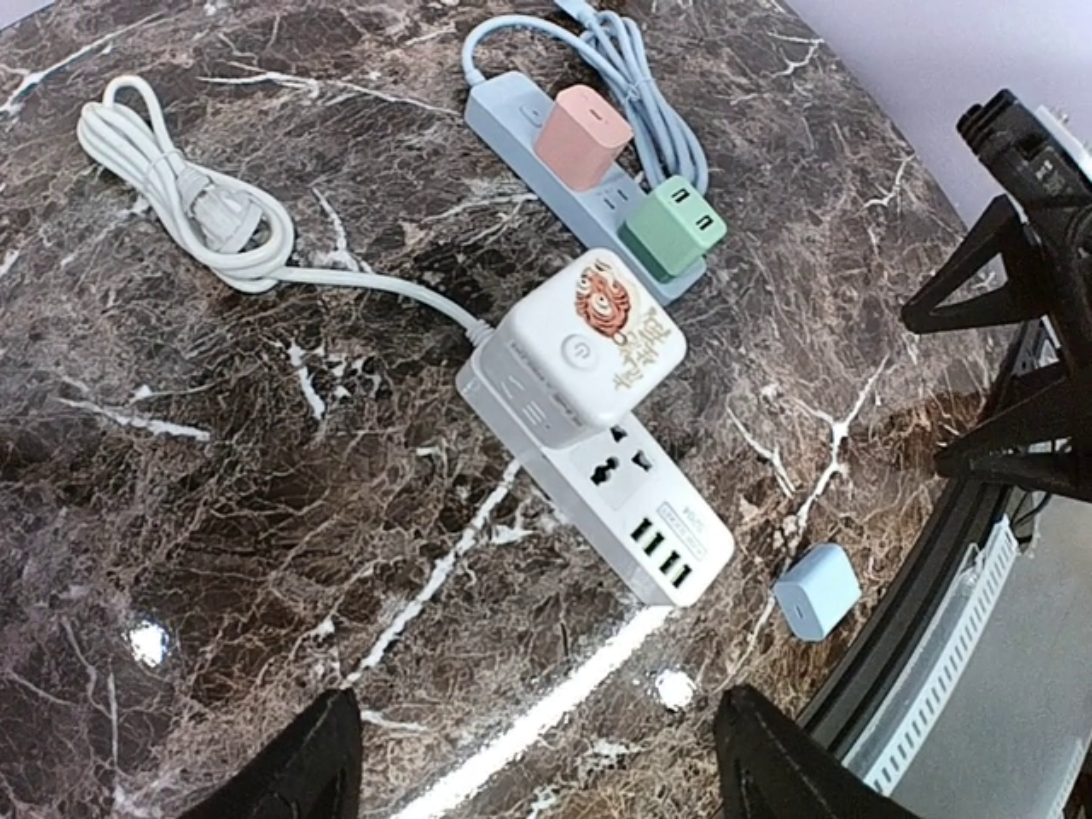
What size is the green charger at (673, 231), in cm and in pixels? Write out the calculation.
True span ~ 4.5 cm
Edge pixels: (643, 197), (702, 264)
Apparent span = sqrt((702 - 643)**2 + (264 - 197)**2) = 89 px
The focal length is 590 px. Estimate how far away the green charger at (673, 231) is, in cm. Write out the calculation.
Depth = focal length * true span / apparent span = 590 * 4.5 / 89 = 29.8 cm
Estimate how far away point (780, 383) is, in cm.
35.7
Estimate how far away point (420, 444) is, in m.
0.273
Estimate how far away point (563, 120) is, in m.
0.275
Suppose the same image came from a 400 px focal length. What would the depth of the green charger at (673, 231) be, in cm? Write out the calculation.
Depth = focal length * true span / apparent span = 400 * 4.5 / 89 = 20.2 cm
